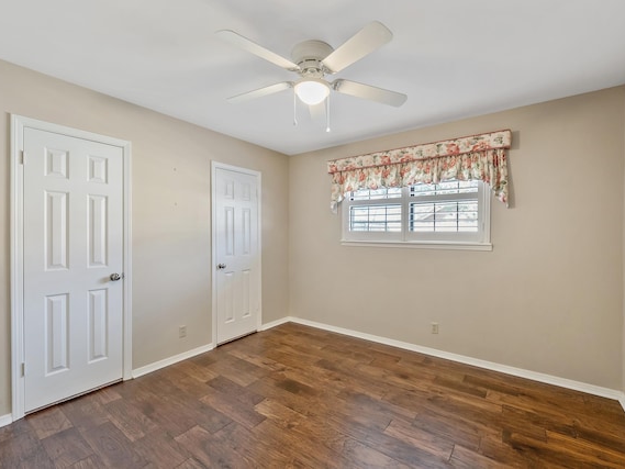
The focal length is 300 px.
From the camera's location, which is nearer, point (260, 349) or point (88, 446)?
point (88, 446)

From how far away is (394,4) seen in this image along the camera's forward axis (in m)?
1.49

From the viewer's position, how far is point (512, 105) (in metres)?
2.63

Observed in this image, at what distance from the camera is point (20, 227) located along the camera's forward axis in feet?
7.01

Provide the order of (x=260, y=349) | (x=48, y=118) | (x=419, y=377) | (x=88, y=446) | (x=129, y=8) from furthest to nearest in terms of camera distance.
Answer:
(x=260, y=349) → (x=419, y=377) → (x=48, y=118) → (x=88, y=446) → (x=129, y=8)

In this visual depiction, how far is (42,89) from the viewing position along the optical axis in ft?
7.30

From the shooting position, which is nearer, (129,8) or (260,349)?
(129,8)

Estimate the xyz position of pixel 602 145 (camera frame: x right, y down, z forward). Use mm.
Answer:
(2275, -697, 2311)

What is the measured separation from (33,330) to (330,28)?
2.83 metres

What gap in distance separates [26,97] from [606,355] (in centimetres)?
472

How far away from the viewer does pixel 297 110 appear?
279 cm

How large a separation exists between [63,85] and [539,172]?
3892 mm

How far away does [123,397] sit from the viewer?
95.3 inches

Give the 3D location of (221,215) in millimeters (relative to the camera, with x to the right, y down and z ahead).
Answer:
(-1036, -213, 3478)

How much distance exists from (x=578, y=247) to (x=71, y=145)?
4.09 metres

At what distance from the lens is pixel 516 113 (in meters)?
2.66

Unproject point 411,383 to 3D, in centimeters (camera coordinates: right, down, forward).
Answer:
(85, 128, 257)

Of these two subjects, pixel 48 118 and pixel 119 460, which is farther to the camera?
pixel 48 118

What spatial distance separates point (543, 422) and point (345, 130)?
3010 mm

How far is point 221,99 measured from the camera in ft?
8.49

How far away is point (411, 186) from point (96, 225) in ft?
9.78

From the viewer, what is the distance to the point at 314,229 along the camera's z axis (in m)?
4.12

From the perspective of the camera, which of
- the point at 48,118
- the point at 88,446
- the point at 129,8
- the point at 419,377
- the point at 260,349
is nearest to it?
the point at 129,8
